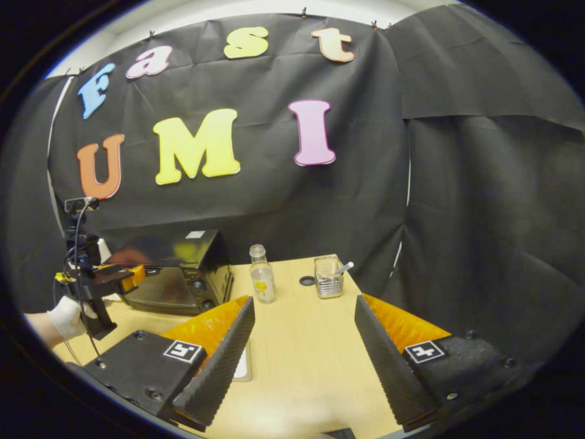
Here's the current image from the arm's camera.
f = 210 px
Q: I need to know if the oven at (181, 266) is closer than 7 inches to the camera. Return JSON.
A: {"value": false}
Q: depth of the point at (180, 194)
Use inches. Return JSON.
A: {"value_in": 29.4}
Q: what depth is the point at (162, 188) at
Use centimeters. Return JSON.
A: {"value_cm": 72.2}
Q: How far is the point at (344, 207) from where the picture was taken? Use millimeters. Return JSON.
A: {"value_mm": 856}
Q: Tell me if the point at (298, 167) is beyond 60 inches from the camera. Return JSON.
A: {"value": false}
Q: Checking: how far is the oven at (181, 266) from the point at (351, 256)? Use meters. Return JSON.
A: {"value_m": 0.752}
